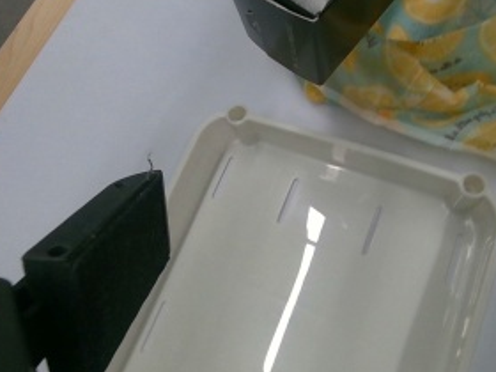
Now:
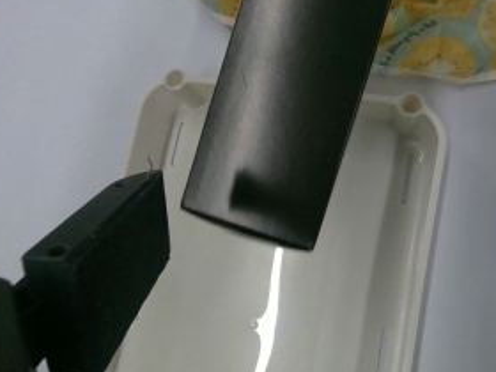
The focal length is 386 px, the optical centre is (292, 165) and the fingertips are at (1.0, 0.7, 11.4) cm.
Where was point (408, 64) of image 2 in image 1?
[474, 142]
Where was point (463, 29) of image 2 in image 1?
out of view
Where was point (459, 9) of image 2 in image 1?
out of view
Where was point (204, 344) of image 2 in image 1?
out of view
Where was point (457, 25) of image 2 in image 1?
out of view
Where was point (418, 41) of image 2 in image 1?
[489, 122]
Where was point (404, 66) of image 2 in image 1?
[470, 144]
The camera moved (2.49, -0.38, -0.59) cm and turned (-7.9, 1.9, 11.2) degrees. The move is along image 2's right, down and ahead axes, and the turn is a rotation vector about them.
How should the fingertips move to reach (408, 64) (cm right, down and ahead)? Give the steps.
Match in image 1: (474, 142)
Lens distortion: small
Without the rotation = (474, 142) rotated by (7.9, -1.9, -11.2) degrees = (450, 55)
Parallax in x = 450 - 408 = 42 px
Pixels from centre = 450 - 292 = 158 px
Depth = (focal length * move right - pixels from centre * move ahead) / parallax = (386 * 2.49 - 158 * (-0.59)) / 42 = (961.14 - (-93.22)) / 42 = 1054.36 / 42 = 25.1 cm
Right of the camera = (x - centre x) * depth / focal length = (408 - 292) * 25.1 / 386 = 7.5 cm
Down from the camera = (y - centre y) * depth / focal length = (64 - 165) * 25.1 / 386 = -6.6 cm
From the fingertips = (right, down, depth) - fingertips = (7.5, -6.6, 25.1) - (1.0, 0.7, 11.4) = (6.5, -7.3, 13.7) cm
Is that point where the fingertips would close? no
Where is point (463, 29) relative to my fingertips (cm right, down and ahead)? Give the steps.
Match in image 1: out of view, so can't triangulate
Depth: about 22.9 cm
Right of the camera = (x - centre x) * depth / focal length = (463 - 292) * 22.9 / 386 = 10.1 cm
Down from the camera = (y - centre y) * depth / focal length = (29 - 165) * 22.9 / 386 = -8.1 cm
From the fingertips = (right, down, depth) - fingertips = (10.1, -8.1, 22.9) - (1.0, 0.7, 11.4) = (9.1, -8.8, 11.5) cm
Is that point where the fingertips would close? no
